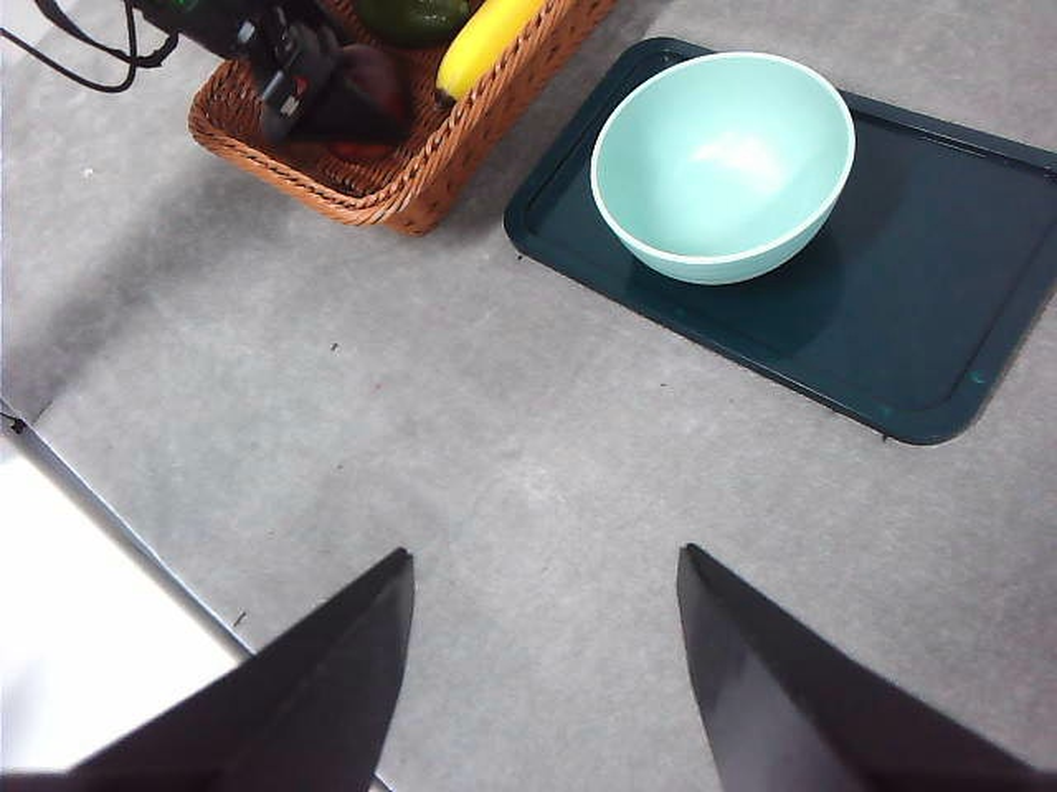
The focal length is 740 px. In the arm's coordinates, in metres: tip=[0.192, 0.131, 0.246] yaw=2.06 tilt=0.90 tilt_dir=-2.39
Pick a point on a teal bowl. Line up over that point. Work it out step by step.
Teal bowl: at (720, 164)
Going straight down, the gripper lands at: (706, 704)
Gap right in the picture ≈ 0.036 m
Gap up in the picture ≈ 0.265 m
Picture right, in the arm's axes = (cos(yaw), sin(yaw)) = (cos(2.06), sin(2.06)) = (-0.470, 0.883)
Picture up, in the arm's axes = (-sin(yaw), cos(yaw)) = (-0.883, -0.470)
Move = gap right × picture right + gap up × picture up = 0.036 × (-0.470, 0.883) + 0.265 × (-0.883, -0.470) = (-0.251, -0.093) m
New position = tip + move = (0.192, 0.131) + (-0.251, -0.093) = (-0.059, 0.038) m
Distance to move = √((-0.251)² + (-0.093)²) = 0.268 m
Lined up to begin with (within 0.02 m)? 0.268 ≥ 0.02, so no
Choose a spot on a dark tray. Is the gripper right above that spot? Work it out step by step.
Dark tray: at (894, 322)
Going straight down, the gripper lands at: (706, 704)
Gap right in the picture ≈ 0.103 m
Gap up in the picture ≈ 0.163 m
Picture right, in the arm's axes = (cos(yaw), sin(yaw)) = (cos(2.06), sin(2.06)) = (-0.470, 0.883)
Picture up, in the arm's axes = (-sin(yaw), cos(yaw)) = (-0.883, -0.470)
Move = gap right × picture right + gap up × picture up = 0.103 × (-0.470, 0.883) + 0.163 × (-0.883, -0.470) = (-0.192, 0.014) m
New position = tip + move = (0.192, 0.131) + (-0.192, 0.014) = (0.000, 0.145) m
Distance to move = √((-0.192)² + 0.014²) = 0.193 m
Lined up (within 0.02 m)? 0.193 ≥ 0.02, so no
